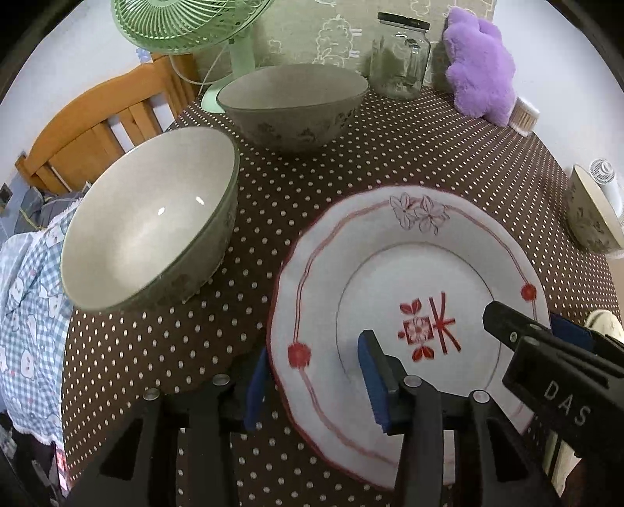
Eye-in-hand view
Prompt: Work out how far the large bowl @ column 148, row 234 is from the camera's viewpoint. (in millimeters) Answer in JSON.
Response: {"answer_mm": 136}

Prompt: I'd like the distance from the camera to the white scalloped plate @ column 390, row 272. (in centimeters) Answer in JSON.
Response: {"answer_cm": 14.0}

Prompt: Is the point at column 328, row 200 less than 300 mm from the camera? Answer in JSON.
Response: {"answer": true}

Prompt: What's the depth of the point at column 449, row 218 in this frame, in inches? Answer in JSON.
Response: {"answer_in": 5.4}

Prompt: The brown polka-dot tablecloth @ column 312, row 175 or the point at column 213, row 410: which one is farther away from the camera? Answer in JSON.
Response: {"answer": "brown polka-dot tablecloth @ column 312, row 175"}

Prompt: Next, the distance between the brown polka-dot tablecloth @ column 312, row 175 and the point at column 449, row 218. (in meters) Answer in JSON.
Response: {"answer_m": 0.114}

